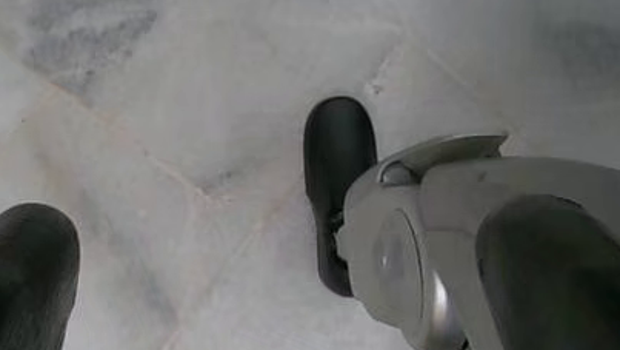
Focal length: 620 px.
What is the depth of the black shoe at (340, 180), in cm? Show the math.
True size ≈ 18.3 cm
Edges: (340, 97), (340, 293)
Size in the image = 293 - 97 = 196 px
Depth = focal length · true size / size in the image = 620 · 18.3 / 196 = 57.9 cm
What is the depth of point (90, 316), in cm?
62.2
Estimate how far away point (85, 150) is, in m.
0.601
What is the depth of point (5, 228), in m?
0.092
